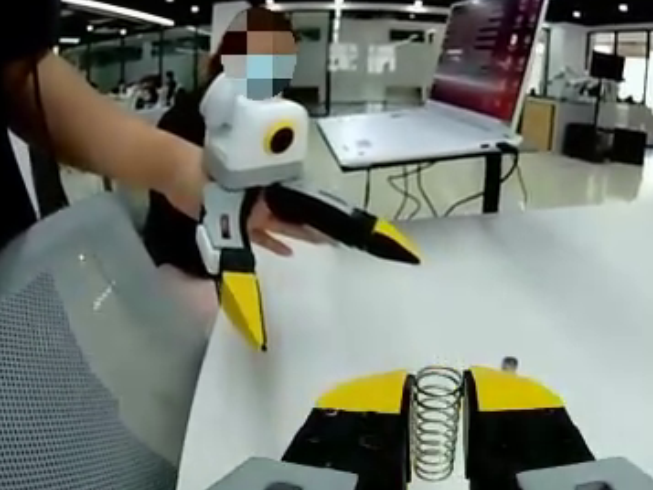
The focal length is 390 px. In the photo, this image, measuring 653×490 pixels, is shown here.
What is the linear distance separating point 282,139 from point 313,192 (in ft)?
0.195

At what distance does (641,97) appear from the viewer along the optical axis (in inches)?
154.22

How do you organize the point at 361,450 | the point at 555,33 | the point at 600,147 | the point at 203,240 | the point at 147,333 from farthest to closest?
the point at 555,33 > the point at 600,147 > the point at 147,333 > the point at 203,240 > the point at 361,450

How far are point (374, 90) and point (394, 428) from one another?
17.894 feet

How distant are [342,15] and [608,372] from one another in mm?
5581

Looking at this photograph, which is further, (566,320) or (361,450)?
(566,320)

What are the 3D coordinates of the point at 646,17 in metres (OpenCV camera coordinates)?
(4.413, -3.267, 3.406)

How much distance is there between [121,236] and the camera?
31.9cm

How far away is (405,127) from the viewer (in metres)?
0.614

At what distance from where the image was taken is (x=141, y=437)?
24.2 centimetres

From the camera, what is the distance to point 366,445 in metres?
0.076

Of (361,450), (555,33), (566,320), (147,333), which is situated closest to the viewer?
(361,450)

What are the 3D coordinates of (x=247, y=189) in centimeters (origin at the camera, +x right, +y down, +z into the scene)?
(-6.3, -4.2, 29.8)

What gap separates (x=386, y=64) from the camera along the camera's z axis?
487.9 centimetres

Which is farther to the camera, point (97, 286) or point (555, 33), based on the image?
point (555, 33)

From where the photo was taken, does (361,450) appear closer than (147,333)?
Yes

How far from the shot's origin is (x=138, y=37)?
467.9cm

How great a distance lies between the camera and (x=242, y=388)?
316 millimetres

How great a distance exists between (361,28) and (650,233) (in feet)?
17.184

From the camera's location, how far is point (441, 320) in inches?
15.10

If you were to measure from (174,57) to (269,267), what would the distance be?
5623 mm

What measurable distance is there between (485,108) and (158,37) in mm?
5778

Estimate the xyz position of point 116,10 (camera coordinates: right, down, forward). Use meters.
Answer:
(-3.335, -3.143, 4.297)
